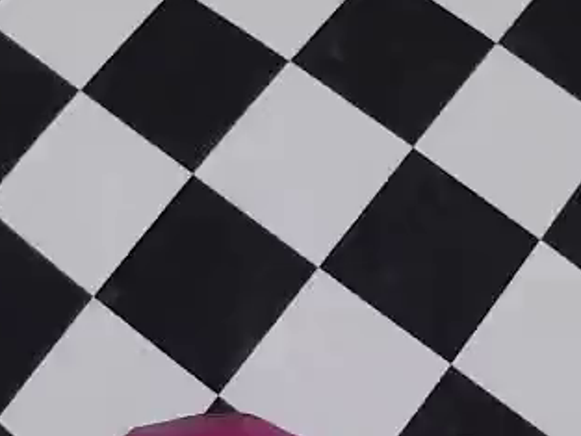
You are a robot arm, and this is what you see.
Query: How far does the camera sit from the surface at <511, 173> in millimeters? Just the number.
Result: 129
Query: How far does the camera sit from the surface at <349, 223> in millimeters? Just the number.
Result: 127
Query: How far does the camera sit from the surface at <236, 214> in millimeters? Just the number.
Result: 127
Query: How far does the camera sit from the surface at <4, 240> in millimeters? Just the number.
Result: 127
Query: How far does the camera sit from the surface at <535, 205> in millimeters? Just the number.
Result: 128
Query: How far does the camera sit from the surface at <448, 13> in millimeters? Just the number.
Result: 136
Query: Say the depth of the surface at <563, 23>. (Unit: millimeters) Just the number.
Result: 136
